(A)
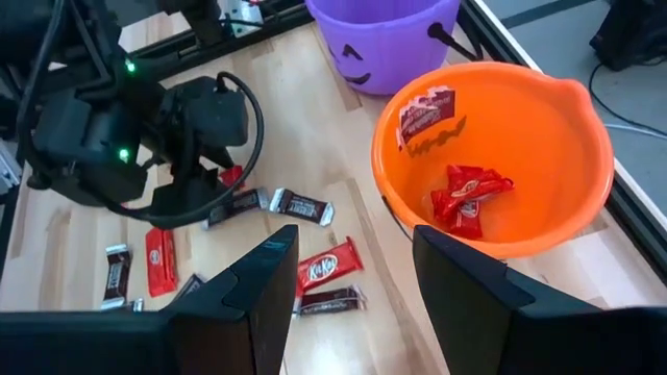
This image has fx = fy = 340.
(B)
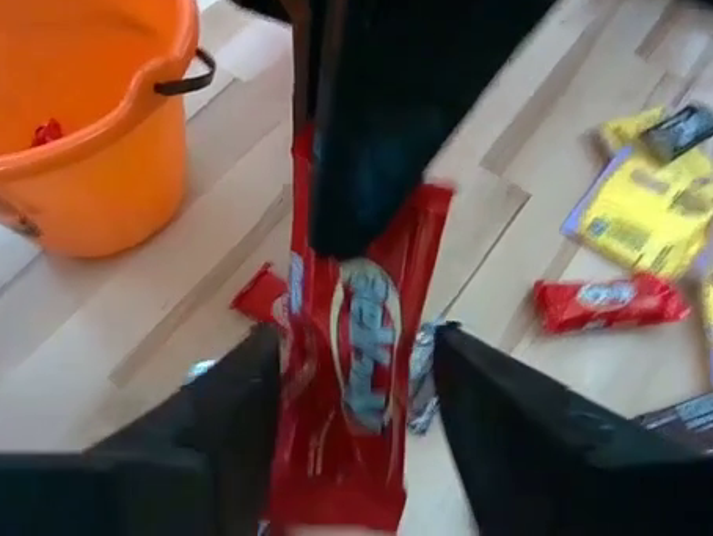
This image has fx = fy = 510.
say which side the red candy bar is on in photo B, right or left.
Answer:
Right
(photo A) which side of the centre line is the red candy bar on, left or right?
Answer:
Left
